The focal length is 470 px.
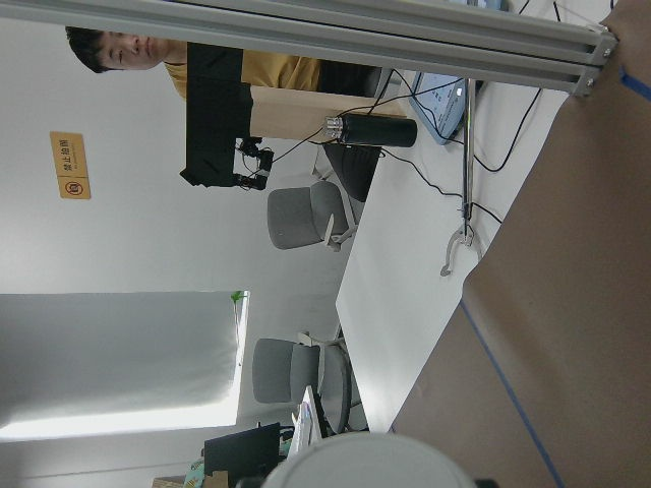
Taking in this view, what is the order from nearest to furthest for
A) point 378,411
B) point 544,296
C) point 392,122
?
point 544,296
point 392,122
point 378,411

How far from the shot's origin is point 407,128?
115.3 centimetres

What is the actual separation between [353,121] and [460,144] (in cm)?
27.3

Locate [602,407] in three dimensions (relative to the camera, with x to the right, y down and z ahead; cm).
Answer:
(29.5, 17.6, 50.2)

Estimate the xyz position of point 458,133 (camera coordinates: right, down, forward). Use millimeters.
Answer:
(270, -224, 967)

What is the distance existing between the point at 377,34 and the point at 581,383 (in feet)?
1.430

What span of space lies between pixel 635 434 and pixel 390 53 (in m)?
0.445

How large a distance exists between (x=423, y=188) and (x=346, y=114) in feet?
0.842

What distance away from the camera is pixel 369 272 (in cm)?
143.8

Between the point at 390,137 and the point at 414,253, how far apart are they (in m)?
0.290

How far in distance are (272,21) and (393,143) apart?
0.792 m

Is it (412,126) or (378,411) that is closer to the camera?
(412,126)

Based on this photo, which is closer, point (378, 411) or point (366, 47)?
point (366, 47)

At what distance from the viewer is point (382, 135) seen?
3.754 ft

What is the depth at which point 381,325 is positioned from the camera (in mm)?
1337

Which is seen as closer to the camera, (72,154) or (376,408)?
(376,408)

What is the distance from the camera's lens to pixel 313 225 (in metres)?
2.528

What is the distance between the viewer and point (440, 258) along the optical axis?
103.2 cm

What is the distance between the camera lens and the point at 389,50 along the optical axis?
1.462 feet

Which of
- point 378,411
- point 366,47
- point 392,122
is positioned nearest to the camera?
point 366,47

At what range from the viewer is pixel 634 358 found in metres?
0.467

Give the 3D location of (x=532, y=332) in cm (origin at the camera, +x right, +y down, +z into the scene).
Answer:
(26.6, 11.7, 60.8)

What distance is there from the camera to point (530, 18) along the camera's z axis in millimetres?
458
